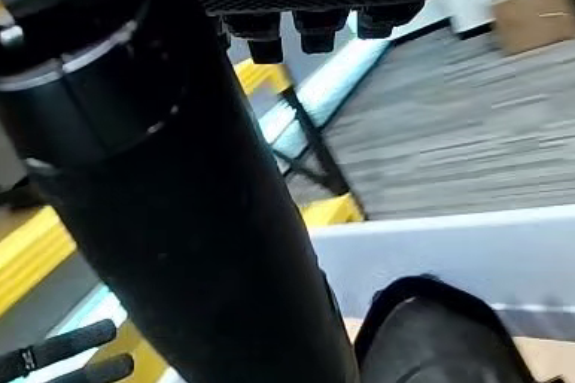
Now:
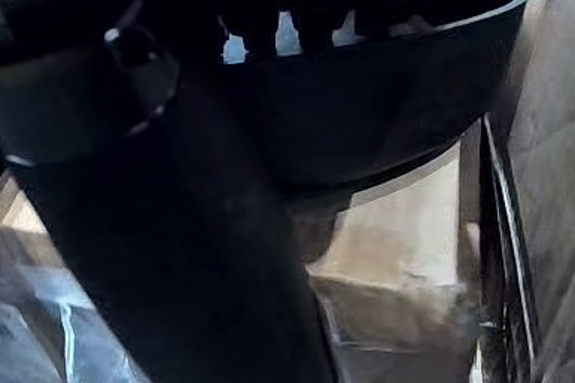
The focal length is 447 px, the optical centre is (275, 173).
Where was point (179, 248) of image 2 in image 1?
moved
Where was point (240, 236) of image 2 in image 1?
moved
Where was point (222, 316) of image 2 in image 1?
moved
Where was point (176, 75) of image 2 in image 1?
on the gripper
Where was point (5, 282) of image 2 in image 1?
out of view
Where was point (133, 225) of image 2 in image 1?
moved
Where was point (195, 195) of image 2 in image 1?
moved
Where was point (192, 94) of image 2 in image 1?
on the gripper
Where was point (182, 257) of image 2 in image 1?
moved
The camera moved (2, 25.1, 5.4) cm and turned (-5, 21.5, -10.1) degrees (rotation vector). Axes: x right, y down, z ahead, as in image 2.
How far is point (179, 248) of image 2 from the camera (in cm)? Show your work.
Match in image 1: it moved, so can't triangulate
Estimated depth ≈ 6.9 cm
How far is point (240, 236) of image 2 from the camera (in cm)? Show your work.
Match in image 1: it moved, so can't triangulate
Estimated depth ≈ 7.5 cm
